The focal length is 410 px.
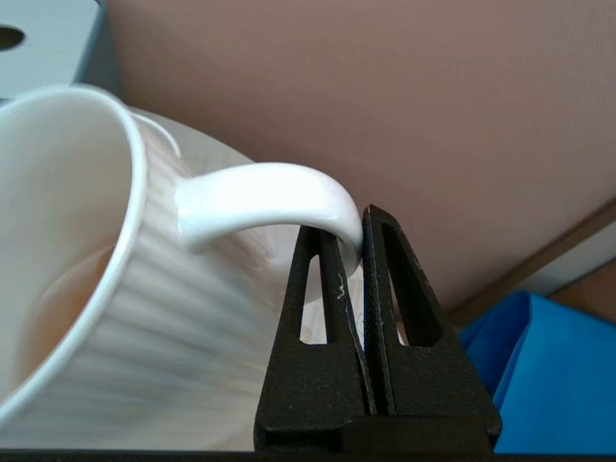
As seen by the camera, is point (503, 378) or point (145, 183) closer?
point (145, 183)

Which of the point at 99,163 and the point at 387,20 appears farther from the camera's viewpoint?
the point at 387,20

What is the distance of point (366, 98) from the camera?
0.354 m

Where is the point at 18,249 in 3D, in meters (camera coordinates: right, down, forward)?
(-0.093, 0.006, 0.135)

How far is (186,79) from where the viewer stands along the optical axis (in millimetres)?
358

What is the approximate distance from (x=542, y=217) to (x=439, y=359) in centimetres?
44.3

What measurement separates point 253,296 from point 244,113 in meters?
0.295

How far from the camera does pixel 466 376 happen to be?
0.074m

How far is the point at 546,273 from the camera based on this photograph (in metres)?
0.503

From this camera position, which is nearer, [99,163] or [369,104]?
[99,163]

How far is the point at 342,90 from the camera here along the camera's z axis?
351mm

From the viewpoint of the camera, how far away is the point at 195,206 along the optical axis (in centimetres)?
8.5

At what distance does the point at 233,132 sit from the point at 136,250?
34.0 centimetres

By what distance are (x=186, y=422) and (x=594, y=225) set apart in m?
0.469

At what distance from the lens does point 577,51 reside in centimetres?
29.8

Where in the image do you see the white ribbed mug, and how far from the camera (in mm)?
(36,289), 141 mm

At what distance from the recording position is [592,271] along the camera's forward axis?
0.486 metres

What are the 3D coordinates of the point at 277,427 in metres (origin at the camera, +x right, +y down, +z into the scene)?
(-0.005, 0.032, 0.067)
